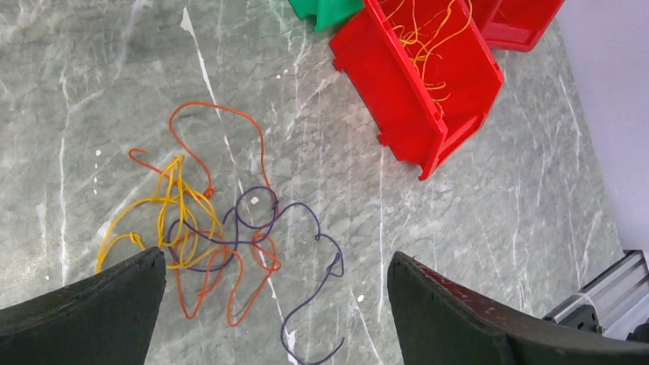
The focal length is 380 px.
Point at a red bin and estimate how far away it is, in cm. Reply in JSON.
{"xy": [427, 117], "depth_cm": 33.8}
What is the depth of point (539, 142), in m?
0.537
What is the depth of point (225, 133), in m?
0.327
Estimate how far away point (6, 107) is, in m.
0.258
